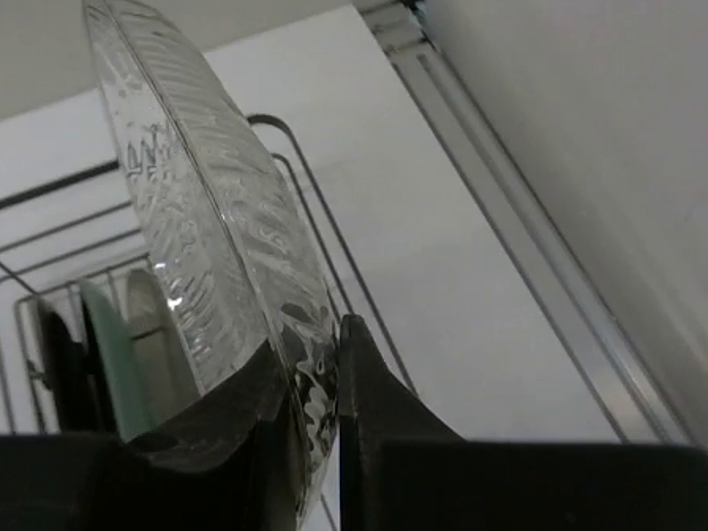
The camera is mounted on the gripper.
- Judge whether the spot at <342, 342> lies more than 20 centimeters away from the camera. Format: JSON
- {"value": false}
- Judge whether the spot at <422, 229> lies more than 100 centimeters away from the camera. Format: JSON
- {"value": false}
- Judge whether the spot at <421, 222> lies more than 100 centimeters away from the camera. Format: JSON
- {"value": false}
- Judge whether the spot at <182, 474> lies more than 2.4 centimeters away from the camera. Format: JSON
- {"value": true}
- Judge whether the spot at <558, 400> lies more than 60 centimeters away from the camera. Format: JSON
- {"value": false}
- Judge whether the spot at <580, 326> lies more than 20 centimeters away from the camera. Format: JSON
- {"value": true}
